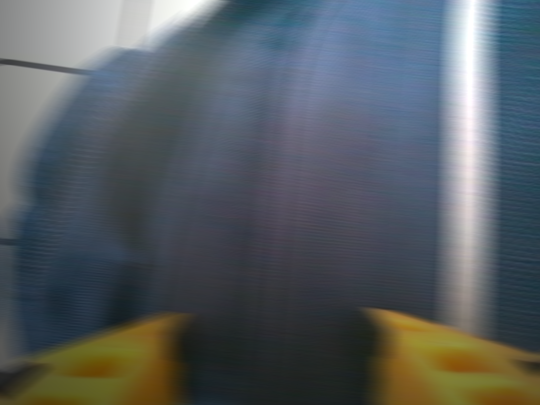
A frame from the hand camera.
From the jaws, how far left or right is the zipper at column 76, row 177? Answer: left 2.5 in
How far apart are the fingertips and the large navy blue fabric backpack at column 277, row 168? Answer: 1.8 in
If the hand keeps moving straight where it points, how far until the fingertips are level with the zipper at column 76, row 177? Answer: 1.1 in
